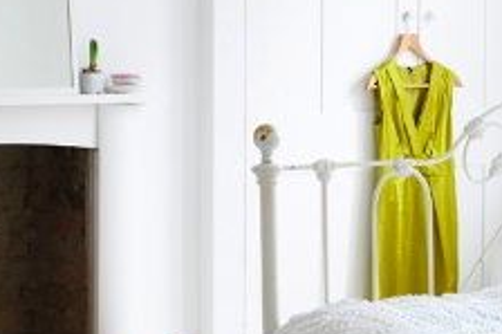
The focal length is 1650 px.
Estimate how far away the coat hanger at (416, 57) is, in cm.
558.2
